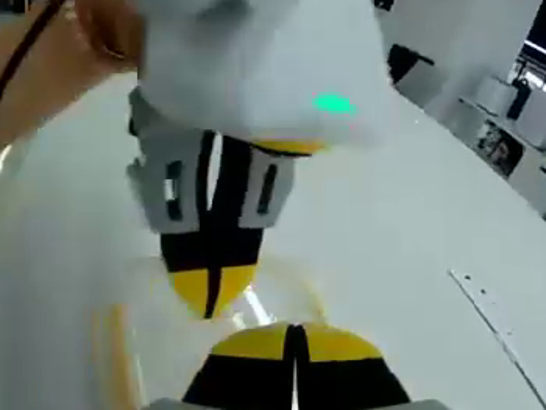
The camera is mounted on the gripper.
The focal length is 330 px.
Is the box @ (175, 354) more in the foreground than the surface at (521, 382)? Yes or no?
yes

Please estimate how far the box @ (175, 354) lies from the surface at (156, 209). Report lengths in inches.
around 6.2 inches

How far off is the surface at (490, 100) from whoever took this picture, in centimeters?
around 209.3 centimeters

